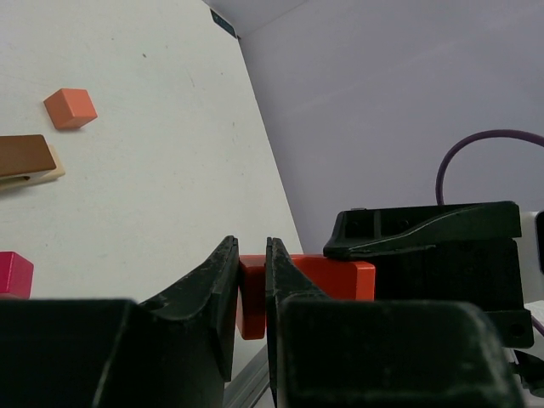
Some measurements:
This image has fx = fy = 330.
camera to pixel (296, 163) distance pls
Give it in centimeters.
Approx. 87.2 cm.

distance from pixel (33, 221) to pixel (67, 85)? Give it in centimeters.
Approx. 15.9 cm.

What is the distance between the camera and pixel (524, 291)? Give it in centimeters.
Approx. 20.0 cm.

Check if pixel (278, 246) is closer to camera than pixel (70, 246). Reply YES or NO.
YES.

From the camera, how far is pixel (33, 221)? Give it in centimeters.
Approx. 28.5 cm.

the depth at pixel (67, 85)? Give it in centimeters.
Approx. 35.4 cm.

